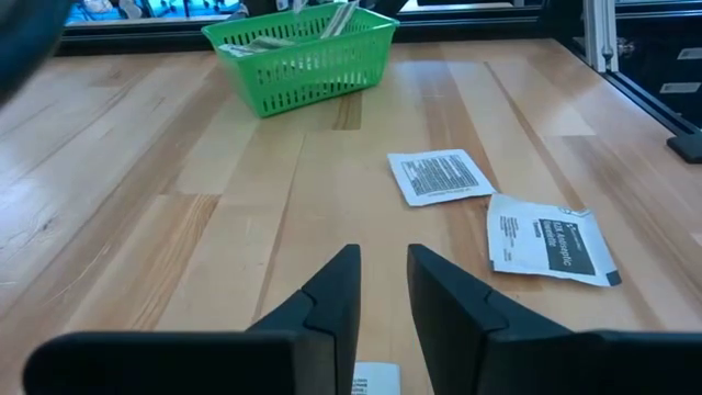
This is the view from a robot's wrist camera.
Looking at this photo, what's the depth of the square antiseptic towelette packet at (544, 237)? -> Roughly 19.1 centimetres from the viewpoint.
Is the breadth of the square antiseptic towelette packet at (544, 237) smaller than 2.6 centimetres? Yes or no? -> No.
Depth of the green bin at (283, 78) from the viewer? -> 29.4 centimetres, roughly.
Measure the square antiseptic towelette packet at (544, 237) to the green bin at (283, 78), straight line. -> Close to 22.6 centimetres.
